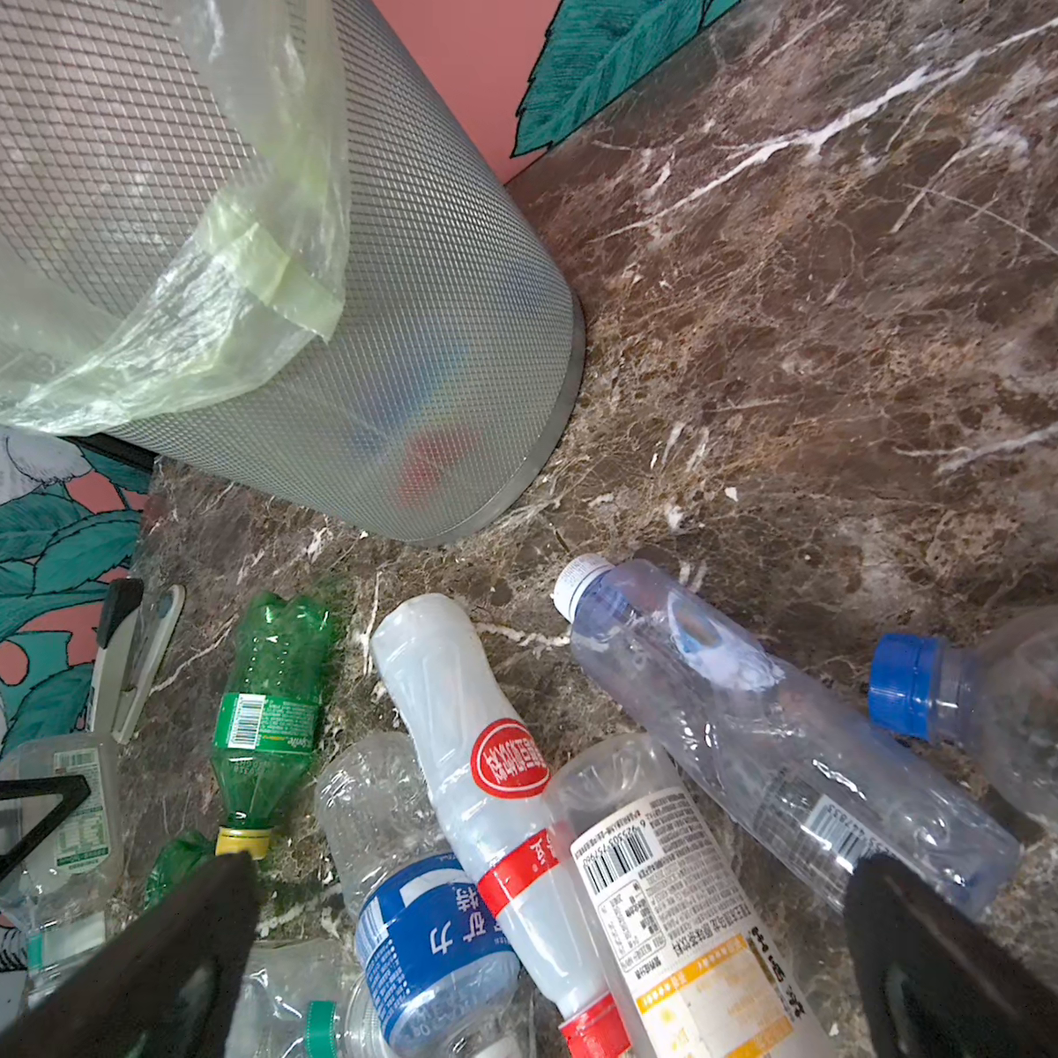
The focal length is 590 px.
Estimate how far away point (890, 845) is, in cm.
16.8
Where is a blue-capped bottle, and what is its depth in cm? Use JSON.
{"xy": [433, 949], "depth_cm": 24.3}
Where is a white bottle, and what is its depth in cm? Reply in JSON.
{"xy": [721, 1001], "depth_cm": 18.1}
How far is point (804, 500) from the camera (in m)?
0.266
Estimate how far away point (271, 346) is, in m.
0.225
